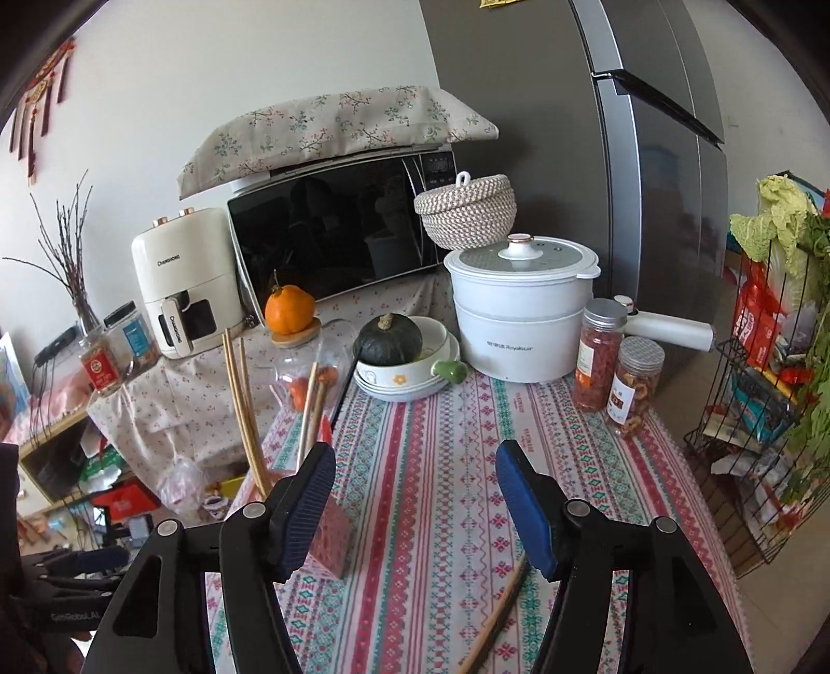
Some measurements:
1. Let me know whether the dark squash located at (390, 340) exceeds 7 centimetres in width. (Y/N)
Y
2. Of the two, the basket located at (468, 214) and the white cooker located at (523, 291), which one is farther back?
The basket.
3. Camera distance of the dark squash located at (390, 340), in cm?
Around 45.2 centimetres.
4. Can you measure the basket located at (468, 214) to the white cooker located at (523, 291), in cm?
~15.7 centimetres
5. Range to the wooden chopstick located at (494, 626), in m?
0.200 metres or so.
